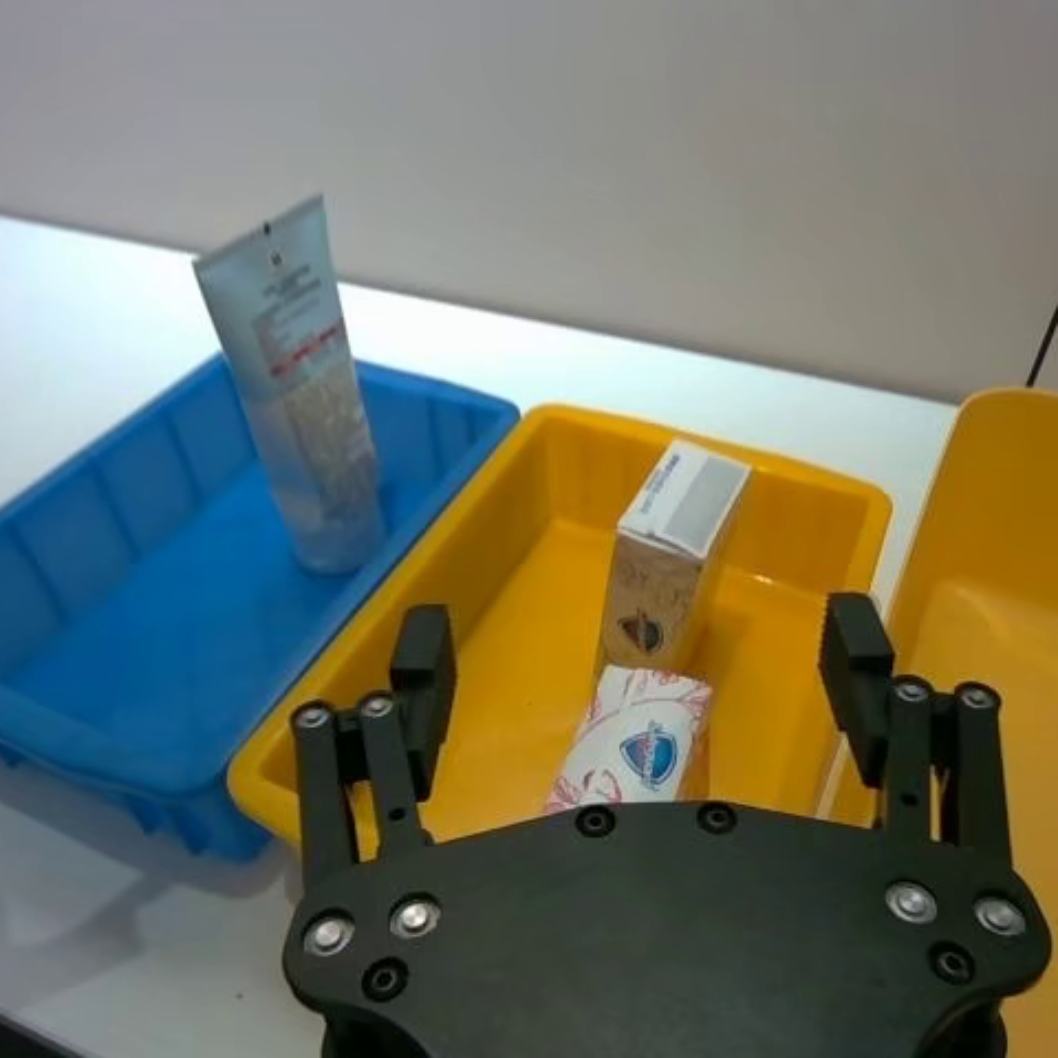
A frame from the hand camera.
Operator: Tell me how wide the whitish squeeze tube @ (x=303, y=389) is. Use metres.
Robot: Close to 0.047m.
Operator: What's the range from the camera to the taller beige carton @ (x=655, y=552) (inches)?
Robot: Around 12.6in.
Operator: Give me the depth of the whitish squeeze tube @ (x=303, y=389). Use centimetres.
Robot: 35.0cm from the camera.
